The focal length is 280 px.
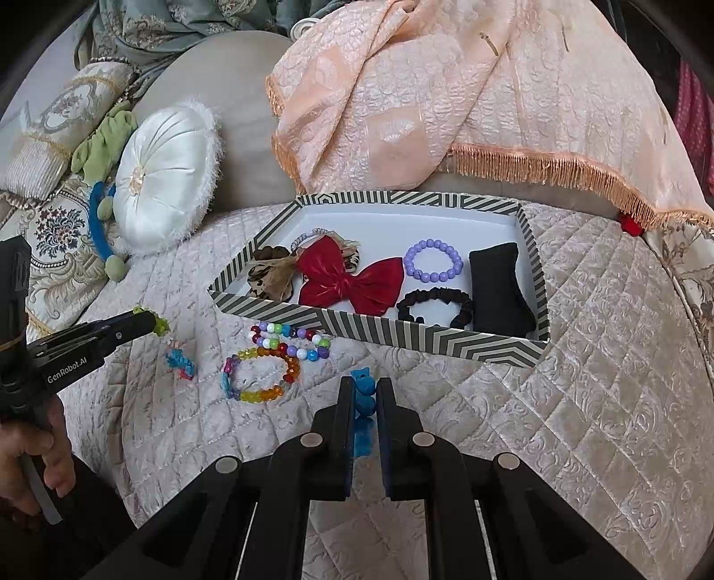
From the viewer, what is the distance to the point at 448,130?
1.069 ft

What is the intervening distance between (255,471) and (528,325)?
0.210 m

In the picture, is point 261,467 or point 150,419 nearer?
point 261,467

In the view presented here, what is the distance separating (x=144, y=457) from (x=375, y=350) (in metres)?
0.248

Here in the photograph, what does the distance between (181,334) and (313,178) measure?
1.111 feet

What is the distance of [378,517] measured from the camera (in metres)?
0.135

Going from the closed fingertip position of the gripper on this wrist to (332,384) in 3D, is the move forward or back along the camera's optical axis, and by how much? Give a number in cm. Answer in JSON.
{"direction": "forward", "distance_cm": 8.3}

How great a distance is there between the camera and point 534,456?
140 mm

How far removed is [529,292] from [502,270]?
0.039 metres

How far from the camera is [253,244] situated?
33.1cm

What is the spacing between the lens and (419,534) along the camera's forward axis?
12.3 centimetres

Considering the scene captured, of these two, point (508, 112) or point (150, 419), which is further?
point (508, 112)

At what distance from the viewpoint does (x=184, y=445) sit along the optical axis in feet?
0.604

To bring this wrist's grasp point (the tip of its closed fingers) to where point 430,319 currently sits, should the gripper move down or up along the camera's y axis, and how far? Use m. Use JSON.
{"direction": "up", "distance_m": 0.034}

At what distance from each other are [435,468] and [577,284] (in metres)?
0.288

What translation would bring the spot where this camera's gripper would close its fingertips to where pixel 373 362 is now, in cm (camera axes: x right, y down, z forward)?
(1.0, 0.1, 9.2)

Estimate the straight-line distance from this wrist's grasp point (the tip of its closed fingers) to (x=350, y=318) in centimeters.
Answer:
9.1

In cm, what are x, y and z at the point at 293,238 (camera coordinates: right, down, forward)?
(-9.6, -11.3, 38.0)

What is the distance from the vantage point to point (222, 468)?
62mm

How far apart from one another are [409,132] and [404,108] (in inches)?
1.76

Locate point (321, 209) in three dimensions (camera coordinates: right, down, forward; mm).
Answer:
(-62, -170, 411)

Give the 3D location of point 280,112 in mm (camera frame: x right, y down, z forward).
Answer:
(-155, -396, 409)

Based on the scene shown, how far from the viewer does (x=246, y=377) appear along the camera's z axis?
9.05 inches

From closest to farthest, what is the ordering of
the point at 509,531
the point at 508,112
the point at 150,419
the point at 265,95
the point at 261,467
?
the point at 509,531, the point at 261,467, the point at 150,419, the point at 508,112, the point at 265,95

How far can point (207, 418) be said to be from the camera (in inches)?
7.94

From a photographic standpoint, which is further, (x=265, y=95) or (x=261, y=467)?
(x=265, y=95)

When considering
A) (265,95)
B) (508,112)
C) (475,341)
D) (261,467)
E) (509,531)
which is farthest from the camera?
(265,95)
